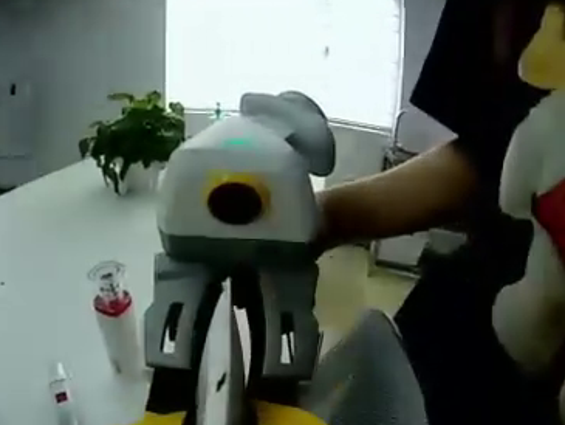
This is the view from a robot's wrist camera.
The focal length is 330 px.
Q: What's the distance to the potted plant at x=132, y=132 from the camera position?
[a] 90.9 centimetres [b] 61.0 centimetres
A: a
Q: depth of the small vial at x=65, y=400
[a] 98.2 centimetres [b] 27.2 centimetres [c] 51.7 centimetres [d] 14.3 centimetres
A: b
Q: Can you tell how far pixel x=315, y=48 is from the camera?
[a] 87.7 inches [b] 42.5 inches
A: a
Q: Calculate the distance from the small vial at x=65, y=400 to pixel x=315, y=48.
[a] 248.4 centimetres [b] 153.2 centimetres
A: a
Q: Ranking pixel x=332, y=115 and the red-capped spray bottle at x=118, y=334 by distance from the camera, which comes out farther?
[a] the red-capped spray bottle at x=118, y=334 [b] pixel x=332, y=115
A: b
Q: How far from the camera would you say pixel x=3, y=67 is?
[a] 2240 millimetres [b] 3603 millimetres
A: a
